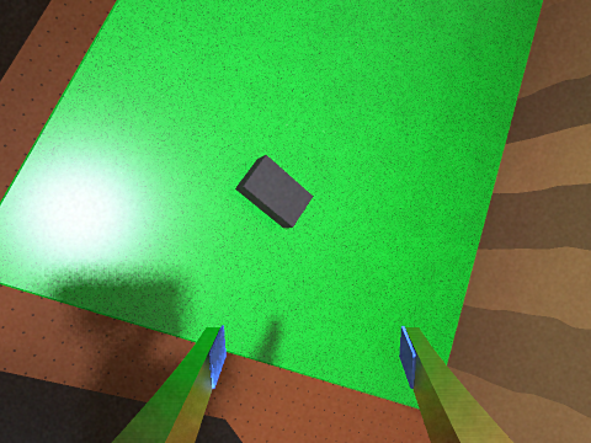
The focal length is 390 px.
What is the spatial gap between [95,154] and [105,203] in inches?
2.08

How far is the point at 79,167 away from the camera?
1.363 ft

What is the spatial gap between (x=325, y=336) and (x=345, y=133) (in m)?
0.291

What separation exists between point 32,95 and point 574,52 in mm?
1305

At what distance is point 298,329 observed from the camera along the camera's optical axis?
1.720 ft

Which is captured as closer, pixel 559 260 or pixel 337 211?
pixel 337 211

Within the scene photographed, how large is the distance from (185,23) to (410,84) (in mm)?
357

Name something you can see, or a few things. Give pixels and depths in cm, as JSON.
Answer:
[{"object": "box", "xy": [275, 192], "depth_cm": 48.2}]

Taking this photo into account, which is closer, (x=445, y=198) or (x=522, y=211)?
(x=445, y=198)

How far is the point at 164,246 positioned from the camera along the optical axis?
451mm

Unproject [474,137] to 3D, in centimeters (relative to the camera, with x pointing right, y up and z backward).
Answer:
(32.5, 15.2, -70.0)

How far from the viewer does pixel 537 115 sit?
0.839m

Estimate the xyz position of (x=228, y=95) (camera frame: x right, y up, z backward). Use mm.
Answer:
(-83, 157, -491)

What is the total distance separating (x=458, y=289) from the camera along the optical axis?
0.667 m

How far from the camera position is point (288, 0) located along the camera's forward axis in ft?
1.756

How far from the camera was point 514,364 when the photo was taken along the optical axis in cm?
66.2

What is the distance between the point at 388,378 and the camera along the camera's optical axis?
590mm
